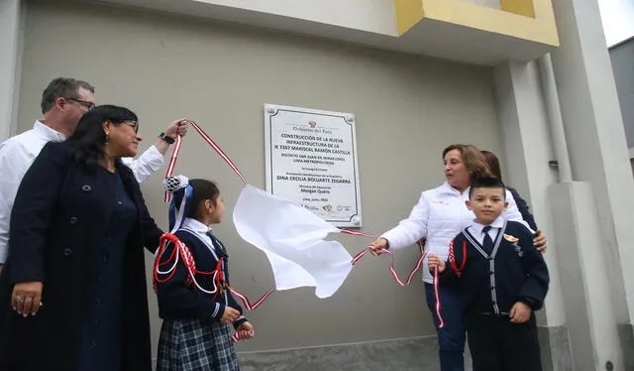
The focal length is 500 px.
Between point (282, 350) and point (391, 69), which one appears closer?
point (282, 350)

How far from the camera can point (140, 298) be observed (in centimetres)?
232

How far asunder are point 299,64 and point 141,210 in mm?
2040

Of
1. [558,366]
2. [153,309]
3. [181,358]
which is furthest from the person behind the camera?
[558,366]

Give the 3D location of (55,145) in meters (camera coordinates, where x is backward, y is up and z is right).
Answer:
(-2.16, 0.17, -1.12)

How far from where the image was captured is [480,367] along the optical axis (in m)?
2.69

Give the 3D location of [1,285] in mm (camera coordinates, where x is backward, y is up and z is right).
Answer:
(-1968, -389, -1233)

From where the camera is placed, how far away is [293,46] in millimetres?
4039

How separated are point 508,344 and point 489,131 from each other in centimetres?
255

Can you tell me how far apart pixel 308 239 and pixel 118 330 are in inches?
53.3

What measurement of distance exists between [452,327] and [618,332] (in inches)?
86.6

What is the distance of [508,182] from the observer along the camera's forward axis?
463cm

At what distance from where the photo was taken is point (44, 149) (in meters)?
2.13

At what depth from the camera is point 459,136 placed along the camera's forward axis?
455 cm

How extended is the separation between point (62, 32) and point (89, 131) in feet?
4.75

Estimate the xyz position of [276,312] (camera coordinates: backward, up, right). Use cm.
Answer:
(-353, -89, -28)

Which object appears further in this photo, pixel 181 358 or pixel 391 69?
pixel 391 69

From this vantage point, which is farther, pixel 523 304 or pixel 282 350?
pixel 282 350

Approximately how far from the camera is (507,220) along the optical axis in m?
2.85

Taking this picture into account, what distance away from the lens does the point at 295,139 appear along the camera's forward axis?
3.79 meters

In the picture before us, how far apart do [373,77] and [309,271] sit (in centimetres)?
190

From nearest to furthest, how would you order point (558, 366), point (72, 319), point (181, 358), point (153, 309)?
point (72, 319), point (181, 358), point (153, 309), point (558, 366)

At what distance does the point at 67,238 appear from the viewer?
6.71 ft
